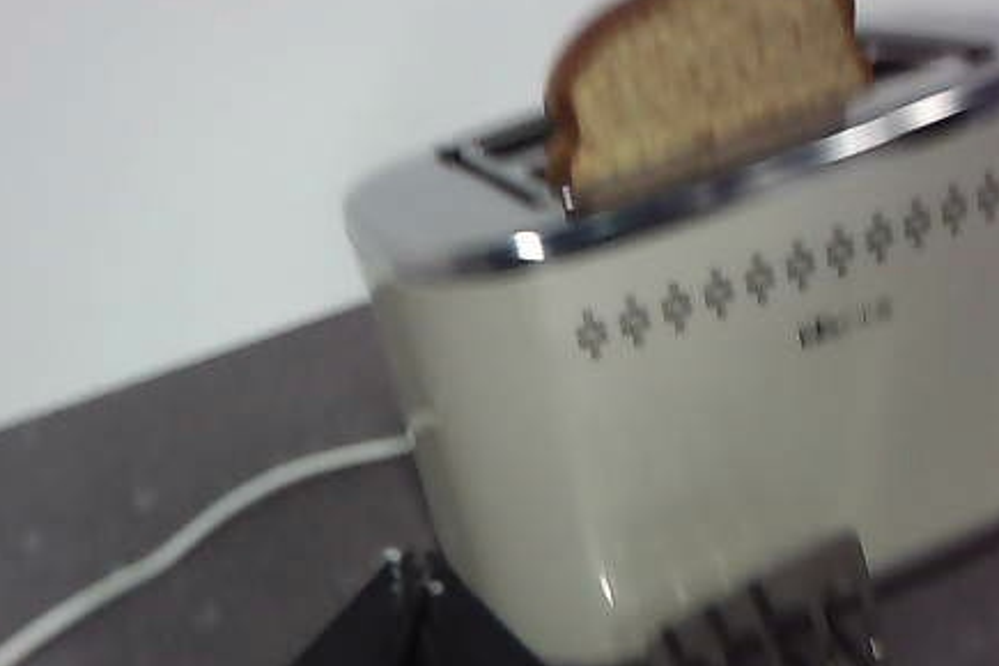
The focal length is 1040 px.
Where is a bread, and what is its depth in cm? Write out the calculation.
Location: (726, 53)
Endpoints: (555, 128), (853, 2)
Size in pixels = √((853 − 555)² + (128 − 2)²) = 324 px
Physical size ≈ 9.9 cm
Distance from the camera = focal length × physical size / size in pixels = 1040 × 9.9 / 324 = 31.8 cm
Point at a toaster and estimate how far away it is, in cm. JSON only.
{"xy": [834, 331], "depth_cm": 32.1}
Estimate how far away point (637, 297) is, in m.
0.30
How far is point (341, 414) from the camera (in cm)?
64.2
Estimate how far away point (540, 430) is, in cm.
31.7
